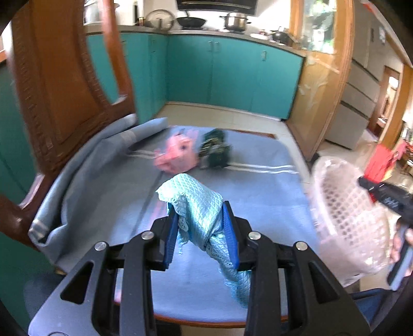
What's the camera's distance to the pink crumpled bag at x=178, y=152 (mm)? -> The distance from the camera to the pink crumpled bag at x=178, y=152 is 253mm.
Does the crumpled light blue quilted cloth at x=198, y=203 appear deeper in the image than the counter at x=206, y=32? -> no
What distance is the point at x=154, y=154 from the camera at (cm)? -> The camera sees the point at x=154, y=154 at a depth of 31.9cm.
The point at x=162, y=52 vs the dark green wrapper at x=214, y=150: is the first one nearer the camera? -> no
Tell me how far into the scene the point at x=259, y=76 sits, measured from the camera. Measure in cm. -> The camera sees the point at x=259, y=76 at a depth of 121.6cm.
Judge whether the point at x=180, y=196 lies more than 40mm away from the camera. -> yes
